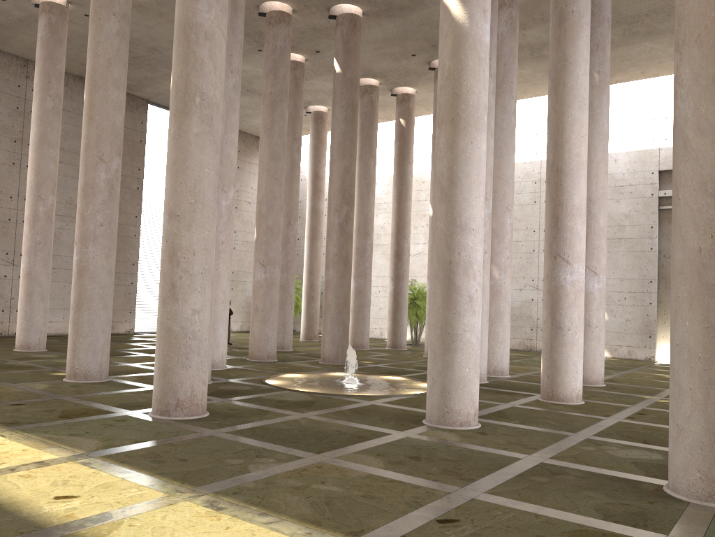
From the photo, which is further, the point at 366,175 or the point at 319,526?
the point at 366,175

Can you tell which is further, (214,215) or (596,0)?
(596,0)

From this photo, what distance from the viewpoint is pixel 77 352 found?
12253 mm

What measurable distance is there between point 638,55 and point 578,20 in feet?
33.2

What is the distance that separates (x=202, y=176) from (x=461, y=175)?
3890 millimetres

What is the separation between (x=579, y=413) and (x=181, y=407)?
682 centimetres

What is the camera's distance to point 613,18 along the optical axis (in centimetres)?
1836

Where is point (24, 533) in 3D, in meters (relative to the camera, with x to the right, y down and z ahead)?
(-2.46, 1.95, 4.58)

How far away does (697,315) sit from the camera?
6120mm

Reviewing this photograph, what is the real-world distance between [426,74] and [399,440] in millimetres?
18122

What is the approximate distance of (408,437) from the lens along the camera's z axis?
8423 millimetres

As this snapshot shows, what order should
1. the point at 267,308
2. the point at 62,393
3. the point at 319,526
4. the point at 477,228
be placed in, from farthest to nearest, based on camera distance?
the point at 267,308 > the point at 62,393 > the point at 477,228 > the point at 319,526

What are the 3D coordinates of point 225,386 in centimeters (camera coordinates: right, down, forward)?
(-266, 238, 1250)

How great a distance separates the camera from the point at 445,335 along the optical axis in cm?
926

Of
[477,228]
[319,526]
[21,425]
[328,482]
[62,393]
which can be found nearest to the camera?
[319,526]

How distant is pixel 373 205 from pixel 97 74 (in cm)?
1313

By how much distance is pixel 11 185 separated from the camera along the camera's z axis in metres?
23.1

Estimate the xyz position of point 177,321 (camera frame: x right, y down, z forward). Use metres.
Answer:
(-2.63, 0.77, 9.07)

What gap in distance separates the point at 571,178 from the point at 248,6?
1153 cm

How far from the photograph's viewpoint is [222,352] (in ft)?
50.4

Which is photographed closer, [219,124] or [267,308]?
[219,124]

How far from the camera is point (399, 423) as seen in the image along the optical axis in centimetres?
938

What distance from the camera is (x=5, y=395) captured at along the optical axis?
10388 mm
